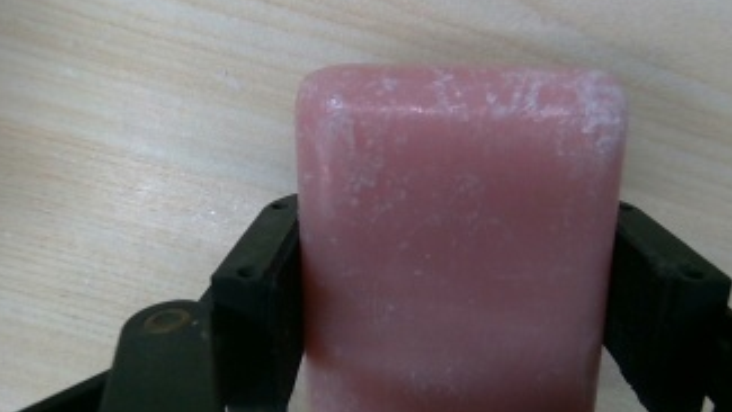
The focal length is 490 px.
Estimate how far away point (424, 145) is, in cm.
6.9
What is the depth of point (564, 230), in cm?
7.2
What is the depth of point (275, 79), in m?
0.110
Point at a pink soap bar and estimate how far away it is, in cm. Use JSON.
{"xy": [460, 158], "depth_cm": 7.0}
